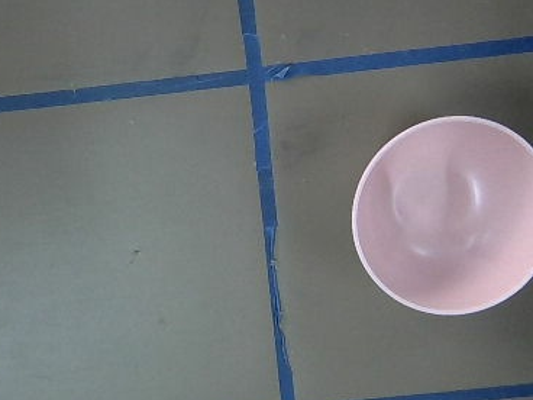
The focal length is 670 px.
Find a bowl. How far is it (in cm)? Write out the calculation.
Position in the image: (454, 203)
Endpoints: (454, 116), (454, 313)
Apparent size = 313 − 116 = 197 px
True size ≈ 11.8 cm
Distance = focal length × true size ÷ apparent size = 670 × 11.8 ÷ 197 = 40.1 cm
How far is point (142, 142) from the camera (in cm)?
43.8
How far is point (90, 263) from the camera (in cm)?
45.4
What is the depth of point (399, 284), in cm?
41.1
